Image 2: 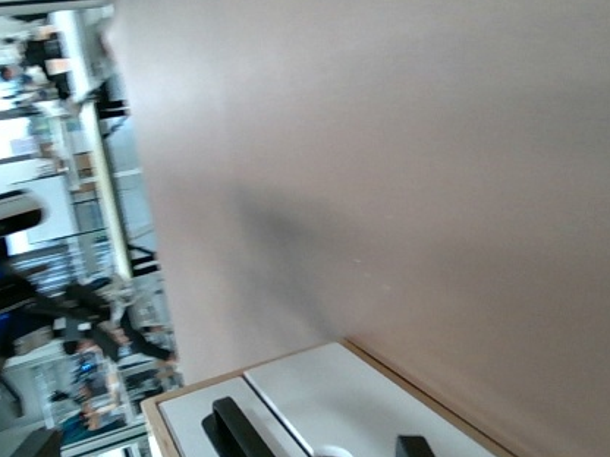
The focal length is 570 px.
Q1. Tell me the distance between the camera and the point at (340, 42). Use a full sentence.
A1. From the lens, the point at (340, 42) is about 17.7 inches away.

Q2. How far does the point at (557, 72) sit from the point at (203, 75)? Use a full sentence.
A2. The distance separating the point at (203, 75) and the point at (557, 72) is roughly 23.0 inches.

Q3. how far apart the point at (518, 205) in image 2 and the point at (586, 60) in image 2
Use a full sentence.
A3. A straight line from the point at (518, 205) in image 2 to the point at (586, 60) in image 2 would be 3.4 inches long.

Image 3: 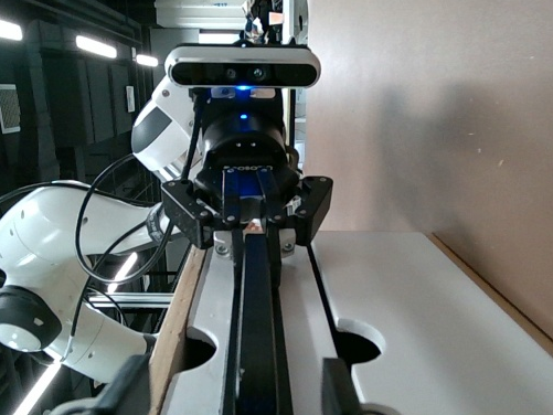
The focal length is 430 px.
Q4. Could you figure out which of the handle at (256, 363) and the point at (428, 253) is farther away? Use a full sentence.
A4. Measured from the camera, the farther of the handle at (256, 363) and the point at (428, 253) is the point at (428, 253).

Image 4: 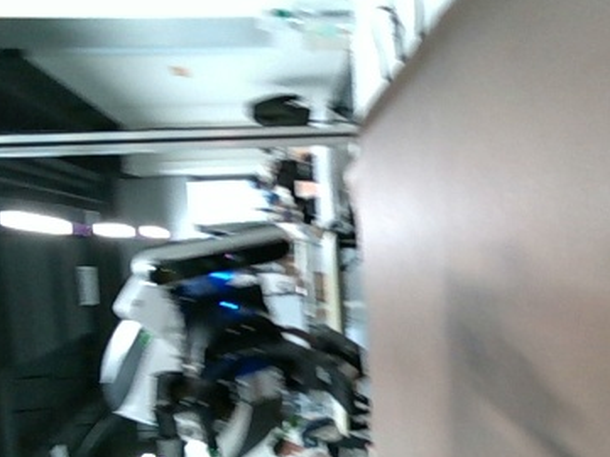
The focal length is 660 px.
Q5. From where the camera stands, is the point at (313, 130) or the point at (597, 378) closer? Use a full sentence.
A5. Comparing how far the point at (313, 130) and the point at (597, 378) are from the camera, the nearer is the point at (597, 378).

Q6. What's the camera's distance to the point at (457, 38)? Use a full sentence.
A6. From the viewpoint of this photo, the point at (457, 38) is 24.3 inches away.

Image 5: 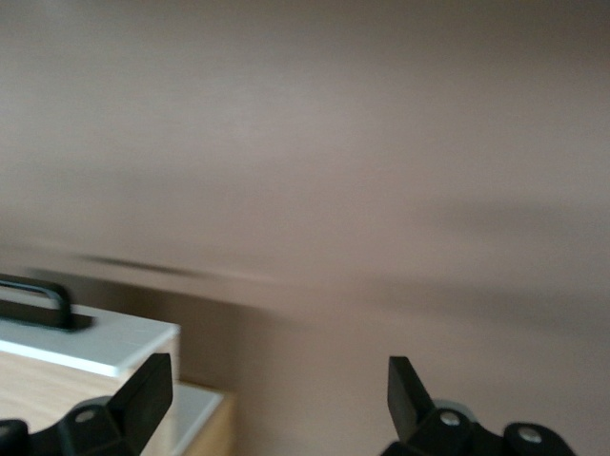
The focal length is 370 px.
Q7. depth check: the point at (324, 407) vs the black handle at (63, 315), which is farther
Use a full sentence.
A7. Between the point at (324, 407) and the black handle at (63, 315), the more distant from the lens is the point at (324, 407).

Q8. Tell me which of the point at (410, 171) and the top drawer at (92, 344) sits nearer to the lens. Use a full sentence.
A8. Comparing the point at (410, 171) and the top drawer at (92, 344), the smaller distance from the camera belongs to the top drawer at (92, 344).

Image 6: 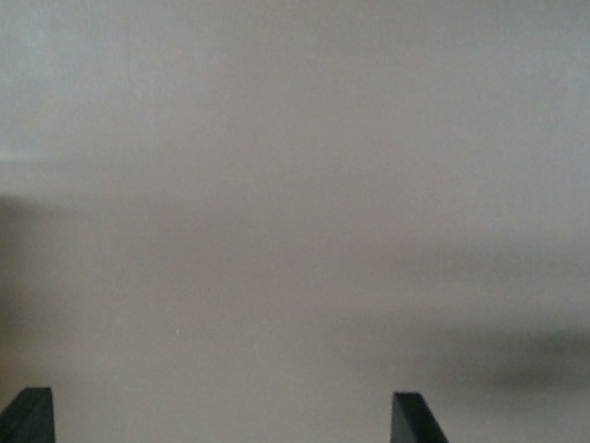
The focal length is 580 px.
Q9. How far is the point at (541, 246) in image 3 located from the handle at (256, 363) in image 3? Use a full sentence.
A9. The distance separating the point at (541, 246) in image 3 and the handle at (256, 363) in image 3 is roughly 6.9 inches.

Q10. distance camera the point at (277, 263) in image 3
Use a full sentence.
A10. The camera is separated from the point at (277, 263) in image 3 by 10.0 inches.

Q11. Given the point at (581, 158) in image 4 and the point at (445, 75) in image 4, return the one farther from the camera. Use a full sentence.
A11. From the camera's viewpoint, the farther of the point at (581, 158) in image 4 and the point at (445, 75) in image 4 is the point at (445, 75) in image 4.

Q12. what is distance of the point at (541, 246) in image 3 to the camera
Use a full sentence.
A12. The point at (541, 246) in image 3 appears at a camera distance of 9.0 inches.

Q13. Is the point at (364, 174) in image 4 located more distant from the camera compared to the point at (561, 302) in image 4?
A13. Yes.

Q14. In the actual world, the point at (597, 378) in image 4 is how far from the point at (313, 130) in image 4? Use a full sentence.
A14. The vector from the point at (597, 378) in image 4 to the point at (313, 130) in image 4 has a length of 46.5 inches.

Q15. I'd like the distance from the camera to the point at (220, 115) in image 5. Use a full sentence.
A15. Relative to the camera, the point at (220, 115) in image 5 sits at a depth of 16.0 inches.

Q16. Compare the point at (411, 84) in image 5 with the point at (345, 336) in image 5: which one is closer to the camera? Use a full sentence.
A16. When the point at (411, 84) in image 5 and the point at (345, 336) in image 5 are compared by distance to the camera, the closer is the point at (411, 84) in image 5.

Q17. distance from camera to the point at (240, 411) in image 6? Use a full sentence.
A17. The point at (240, 411) in image 6 lies at roughly 22.1 inches from the camera.

